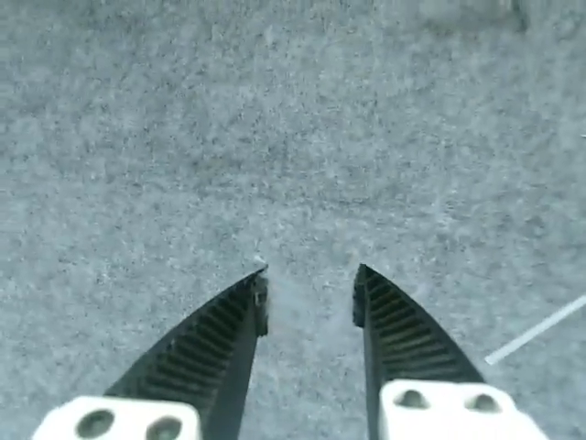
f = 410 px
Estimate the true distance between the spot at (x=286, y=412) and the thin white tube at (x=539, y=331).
Roughly 12.2 cm.
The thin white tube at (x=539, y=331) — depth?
The depth is 17.7 cm.
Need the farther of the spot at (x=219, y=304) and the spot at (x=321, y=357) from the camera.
The spot at (x=321, y=357) is further.
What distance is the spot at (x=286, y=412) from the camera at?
Maybe 20.6 cm.
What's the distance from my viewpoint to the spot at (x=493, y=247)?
Around 18.1 cm.
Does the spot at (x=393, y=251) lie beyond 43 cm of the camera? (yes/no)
No.
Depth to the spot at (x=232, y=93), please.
The camera is 21.2 cm from the spot at (x=232, y=93).
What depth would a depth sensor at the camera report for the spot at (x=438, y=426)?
About 7.0 cm from the camera.
